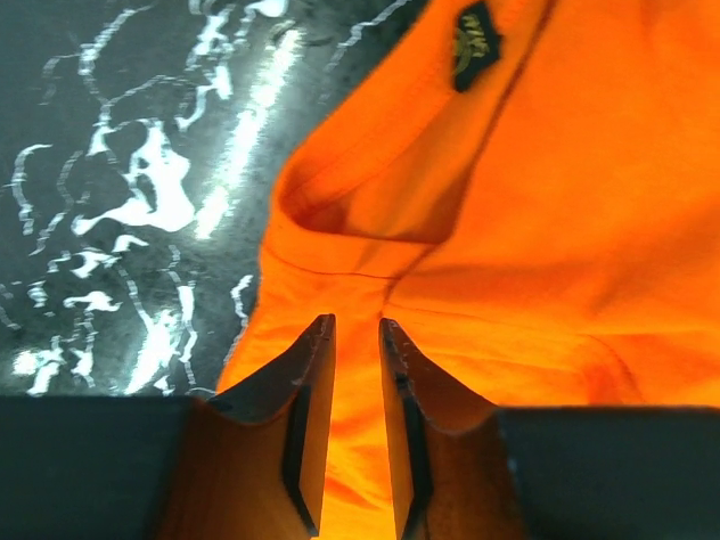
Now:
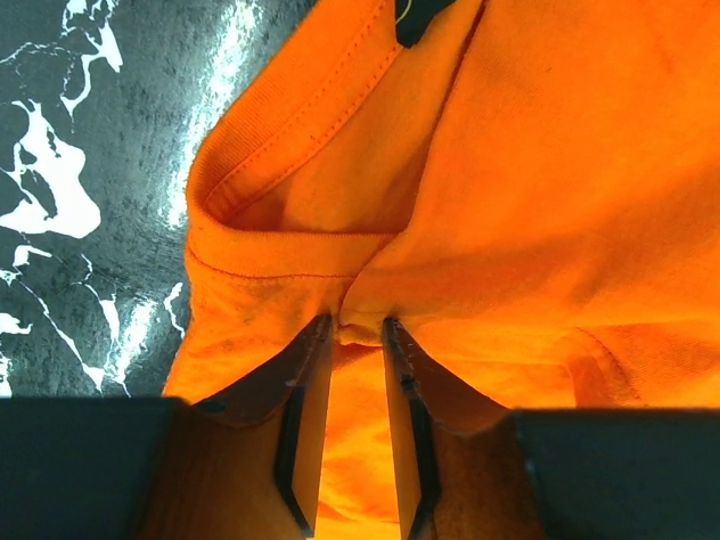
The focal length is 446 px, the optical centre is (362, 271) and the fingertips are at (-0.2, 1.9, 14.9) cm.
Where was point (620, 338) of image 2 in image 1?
[629, 347]
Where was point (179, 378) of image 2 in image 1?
[242, 357]
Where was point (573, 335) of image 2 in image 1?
[588, 343]
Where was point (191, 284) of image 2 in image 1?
[262, 275]
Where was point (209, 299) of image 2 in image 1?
[277, 288]
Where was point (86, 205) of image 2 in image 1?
[183, 204]
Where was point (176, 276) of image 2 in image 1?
[247, 268]
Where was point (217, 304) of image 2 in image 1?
[283, 293]
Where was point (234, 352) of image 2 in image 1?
[289, 338]
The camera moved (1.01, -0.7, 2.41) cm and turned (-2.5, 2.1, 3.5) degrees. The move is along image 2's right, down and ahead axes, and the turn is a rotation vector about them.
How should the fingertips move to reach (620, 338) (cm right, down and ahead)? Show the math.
In image 1: (629, 347)
Lens distortion: small
Corrected for the turn = (629, 347) rotated by (2.5, -2.1, -3.5) degrees = (609, 310)
Disparity in y = 310 − 338 = -28 px
Pixels from centre = 310 − 271 = 39 px
Depth = (focal length × move down − pixels from centre × move ahead) / disparity = (446 × (-0.7) − 39 × 2.41) / (-28) = (-312.2 − 93.99) / (-28) = -406.19 / (-28) = 14.5 cm
Right of the camera = (x − centre x) × depth / focal length = (620 − 362) × 14.5 / 446 = 8.4 cm
Down from the camera = (y − centre y) × depth / focal length = (338 − 271) × 14.5 / 446 = 2.2 cm
From the fingertips = (right, down, depth) − fingertips = (8.4, 2.2, 14.5) − (-0.2, 1.9, 14.9) = (8.6, 0.3, -0.4) cm
Between the fingers? no
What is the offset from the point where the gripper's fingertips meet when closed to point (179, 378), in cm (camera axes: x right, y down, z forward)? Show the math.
In image 1: (242, 357)
Lens distortion: small
Corrected for the turn = (242, 357) rotated by (2.5, -2.1, -3.5) degrees = (230, 345)
Disparity in x = 230 − 179 = 51 px
Pixels from centre = 230 − 362 = -132 px
Depth = (focal length × move right − pixels from centre × move ahead) / disparity = (446 × 1.01 − (-132) × 2.41) / 51 = (450.46 − (-318.12)) / 51 = 768.58 / 51 = 15.1 cm
Right of the camera = (x − centre x) × depth / focal length = (179 − 362) × 15.1 / 446 = -6.2 cm
Down from the camera = (y − centre y) × depth / focal length = (378 − 271) × 15.1 / 446 = 3.6 cm
From the fingertips = (right, down, depth) − fingertips = (-6.2, 3.6, 15.1) − (-0.2, 1.9, 14.9) = (-6.0, 1.7, 0.2) cm
Between the fingers? no
